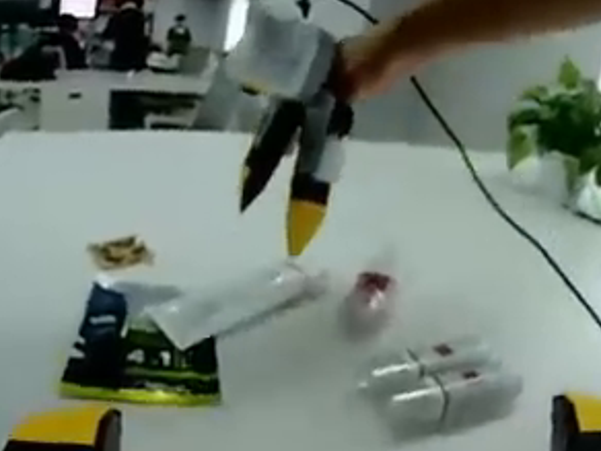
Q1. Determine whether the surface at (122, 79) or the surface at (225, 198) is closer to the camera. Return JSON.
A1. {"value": "surface at (225, 198)"}

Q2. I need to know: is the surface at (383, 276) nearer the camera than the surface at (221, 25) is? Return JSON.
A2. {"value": true}

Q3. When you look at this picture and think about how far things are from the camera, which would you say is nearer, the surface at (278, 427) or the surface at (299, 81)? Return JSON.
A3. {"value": "surface at (278, 427)"}

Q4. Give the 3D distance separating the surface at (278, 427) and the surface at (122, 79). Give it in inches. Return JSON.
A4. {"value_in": 107.9}

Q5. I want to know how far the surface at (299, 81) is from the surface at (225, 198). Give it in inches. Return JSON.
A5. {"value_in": 15.1}

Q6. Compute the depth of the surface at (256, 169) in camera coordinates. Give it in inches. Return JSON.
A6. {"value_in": 16.3}

